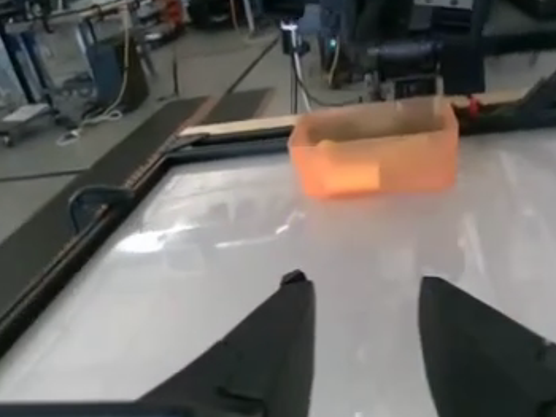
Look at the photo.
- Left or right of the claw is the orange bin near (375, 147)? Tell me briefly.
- Right, that's it.
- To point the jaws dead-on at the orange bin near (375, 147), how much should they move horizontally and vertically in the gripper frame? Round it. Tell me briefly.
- Move the gripper 4 cm right and 7 cm down.
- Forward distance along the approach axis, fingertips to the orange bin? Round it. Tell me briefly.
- Close to 44 cm.
